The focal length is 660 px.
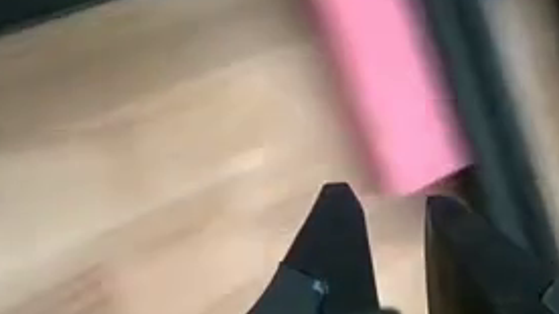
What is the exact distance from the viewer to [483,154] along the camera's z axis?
0.601 feet

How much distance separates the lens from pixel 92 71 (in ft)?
0.561

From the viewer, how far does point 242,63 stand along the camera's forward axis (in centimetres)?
18.0

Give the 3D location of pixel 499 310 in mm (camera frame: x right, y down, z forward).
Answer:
(23, 16, 68)

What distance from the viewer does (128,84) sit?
17.4 centimetres

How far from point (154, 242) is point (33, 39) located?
0.059 metres

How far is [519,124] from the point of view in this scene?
0.186m

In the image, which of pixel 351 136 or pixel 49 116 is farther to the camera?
pixel 351 136

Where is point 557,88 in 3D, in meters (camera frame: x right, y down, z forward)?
(0.092, -0.023, 0.206)

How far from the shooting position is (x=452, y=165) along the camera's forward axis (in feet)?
0.608

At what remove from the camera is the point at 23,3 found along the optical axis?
15.2cm

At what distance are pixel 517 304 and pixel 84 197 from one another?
0.129m

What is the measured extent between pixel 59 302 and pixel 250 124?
0.065 meters

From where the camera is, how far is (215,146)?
0.594 ft

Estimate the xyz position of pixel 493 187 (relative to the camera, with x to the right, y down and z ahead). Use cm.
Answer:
(6.2, 0.9, 18.5)

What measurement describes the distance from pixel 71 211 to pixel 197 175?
3.2 centimetres

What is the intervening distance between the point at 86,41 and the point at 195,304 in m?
0.074

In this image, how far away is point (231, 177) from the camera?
183 millimetres

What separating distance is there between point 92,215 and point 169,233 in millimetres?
20
